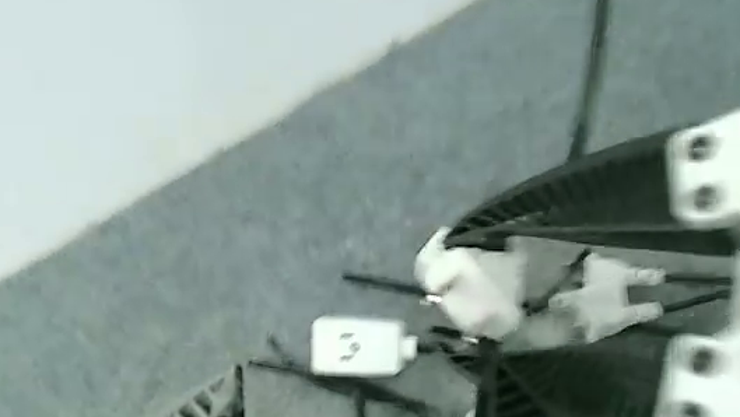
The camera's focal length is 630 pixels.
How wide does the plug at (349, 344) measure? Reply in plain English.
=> 3.2 cm wide.
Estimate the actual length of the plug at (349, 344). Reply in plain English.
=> Looks like 5.8 cm.
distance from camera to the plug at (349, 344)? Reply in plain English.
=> I'd say 34.3 cm.
